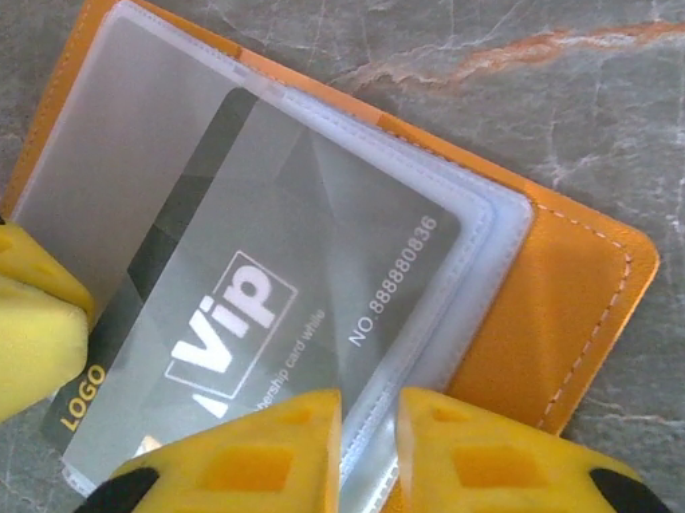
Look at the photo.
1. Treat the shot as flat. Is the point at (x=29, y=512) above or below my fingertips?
Below
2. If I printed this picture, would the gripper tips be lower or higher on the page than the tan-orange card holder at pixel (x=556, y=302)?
Lower
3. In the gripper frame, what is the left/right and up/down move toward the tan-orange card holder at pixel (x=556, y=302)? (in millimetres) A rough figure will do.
31 millimetres to the right, 20 millimetres up
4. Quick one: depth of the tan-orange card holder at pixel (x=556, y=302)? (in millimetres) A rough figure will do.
Approx. 90 millimetres
